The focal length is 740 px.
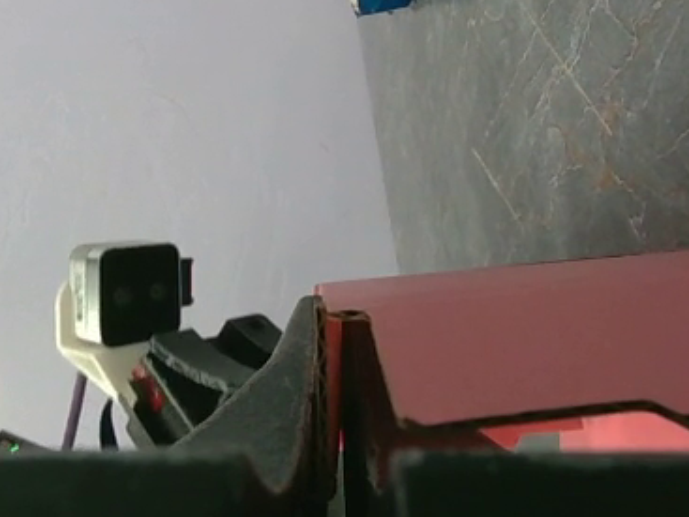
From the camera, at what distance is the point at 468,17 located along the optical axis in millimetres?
296

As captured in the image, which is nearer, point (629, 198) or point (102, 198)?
point (629, 198)

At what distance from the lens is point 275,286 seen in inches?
28.51

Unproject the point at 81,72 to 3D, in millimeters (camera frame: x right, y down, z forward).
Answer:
(-265, -188, 731)

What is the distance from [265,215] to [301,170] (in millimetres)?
57

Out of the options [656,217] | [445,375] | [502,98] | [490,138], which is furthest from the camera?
[490,138]

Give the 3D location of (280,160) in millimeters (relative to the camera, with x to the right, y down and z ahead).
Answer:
(-64, -98, 730)

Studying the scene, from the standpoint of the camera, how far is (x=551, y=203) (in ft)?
0.771

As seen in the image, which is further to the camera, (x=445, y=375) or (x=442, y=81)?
(x=442, y=81)

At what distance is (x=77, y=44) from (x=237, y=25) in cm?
16.3

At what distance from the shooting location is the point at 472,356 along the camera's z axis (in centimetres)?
9.3

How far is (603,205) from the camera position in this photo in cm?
19.5

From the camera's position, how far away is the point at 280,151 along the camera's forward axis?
731 mm

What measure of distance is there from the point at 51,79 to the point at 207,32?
0.164 meters

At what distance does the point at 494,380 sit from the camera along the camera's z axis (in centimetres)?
8.6

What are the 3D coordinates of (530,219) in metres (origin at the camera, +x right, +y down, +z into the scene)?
(0.066, -0.014, 0.260)

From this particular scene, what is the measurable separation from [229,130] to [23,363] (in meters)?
0.303

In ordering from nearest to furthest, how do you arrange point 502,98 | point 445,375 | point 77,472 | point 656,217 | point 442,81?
point 77,472, point 445,375, point 656,217, point 502,98, point 442,81

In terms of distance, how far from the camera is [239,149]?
73.1cm

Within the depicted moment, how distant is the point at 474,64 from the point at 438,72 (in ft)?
0.228

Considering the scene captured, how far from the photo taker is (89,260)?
0.304 m

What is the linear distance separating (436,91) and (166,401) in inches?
8.24

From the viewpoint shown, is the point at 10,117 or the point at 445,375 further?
the point at 10,117
